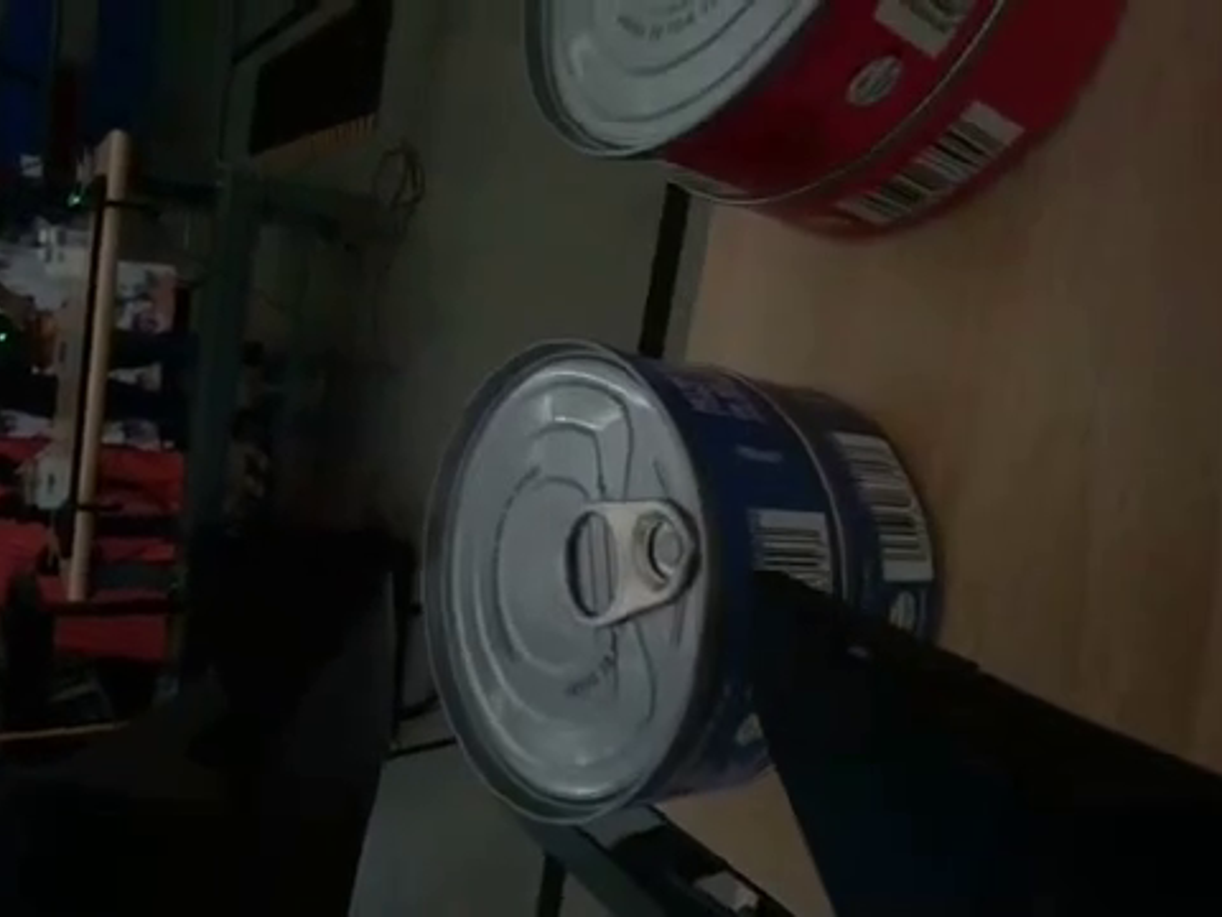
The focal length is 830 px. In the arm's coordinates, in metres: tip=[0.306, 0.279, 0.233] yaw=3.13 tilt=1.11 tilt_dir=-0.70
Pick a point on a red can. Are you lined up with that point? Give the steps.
Red can: at (836, 113)
Spot straight below the gripper: (693, 614)
Gap right in the picture ~ 0.024 m
Gap up in the picture ~ 0.073 m
Picture right, in the arm's axes = (cos(yaw), sin(yaw)) = (cos(3.13), sin(3.13)) = (-1.000, 0.012)
Picture up, in the arm's axes = (-sin(yaw), cos(yaw)) = (-0.012, -1.000)
Move = gap right * picture right + gap up * picture up = 0.024 * (-1.000, 0.012) + 0.073 * (-0.012, -1.000) = (-0.025, -0.073) m
Target = tip + move = (0.306, 0.279) + (-0.025, -0.073) = (0.281, 0.206) m
Distance to move = sqrt((-0.025)**2 + (-0.073)**2) = 0.077 m
Lined up (within 0.02 m)? 0.077 >= 0.02, so no
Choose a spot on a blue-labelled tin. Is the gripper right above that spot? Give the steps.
Blue-labelled tin: at (647, 480)
Spot straight below the gripper: (693, 614)
Gap right in the picture ~ -0.006 m
Gap up in the picture ~ 0.021 m
Picture right, in the arm's axes = (cos(yaw), sin(yaw)) = (cos(3.13), sin(3.13)) = (-1.000, 0.012)
Picture up, in the arm's axes = (-sin(yaw), cos(yaw)) = (-0.012, -1.000)
Move = gap right * picture right + gap up * picture up = -0.006 * (-1.000, 0.012) + 0.021 * (-0.012, -1.000) = (0.006, -0.021) m
Target = tip + move = (0.306, 0.279) + (0.006, -0.021) = (0.312, 0.258) m
Distance to move = sqrt(0.006**2 + (-0.021)**2) = 0.022 m
Lined up (within 0.02 m)? 0.022 >= 0.02, so no
